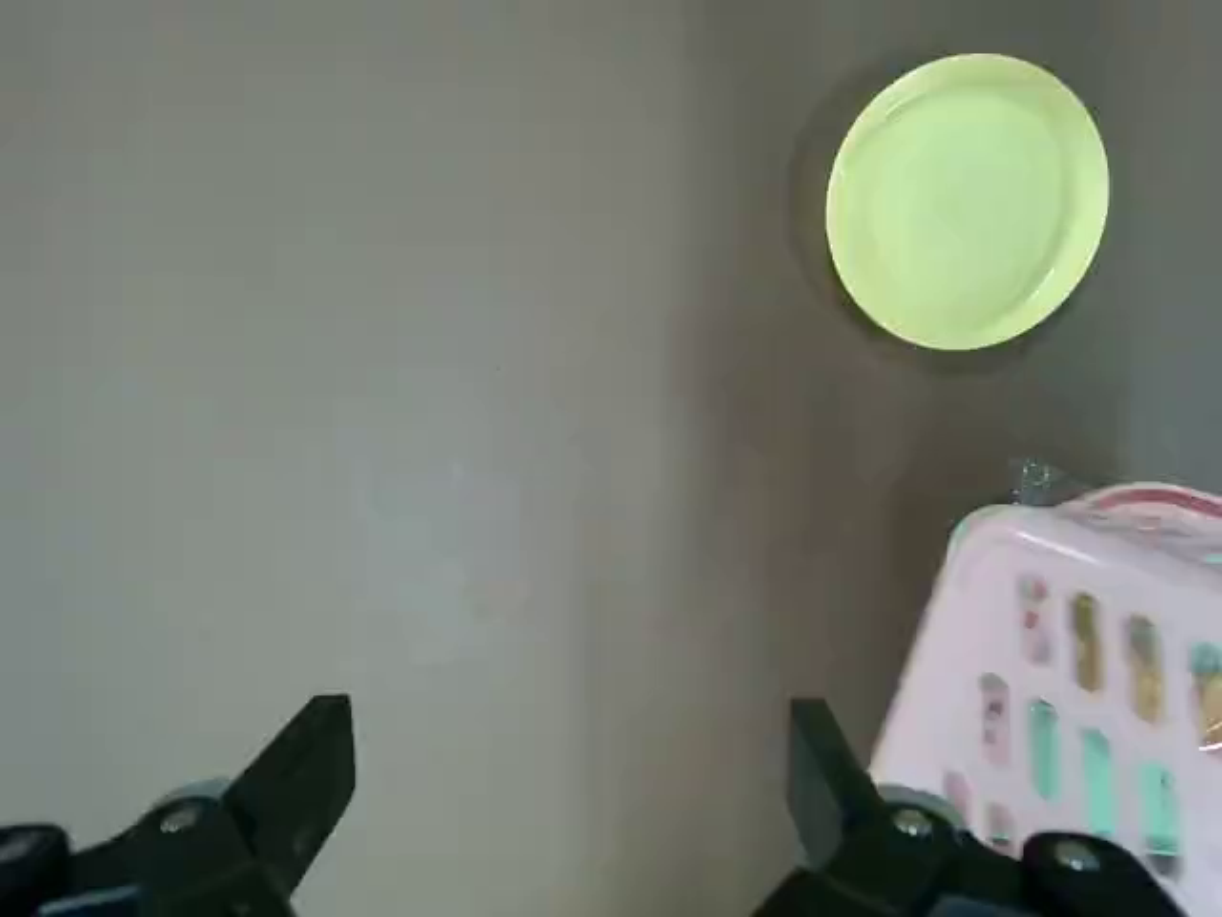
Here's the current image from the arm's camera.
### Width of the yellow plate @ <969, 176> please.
about 18.6 cm

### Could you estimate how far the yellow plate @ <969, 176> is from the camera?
about 49.2 cm

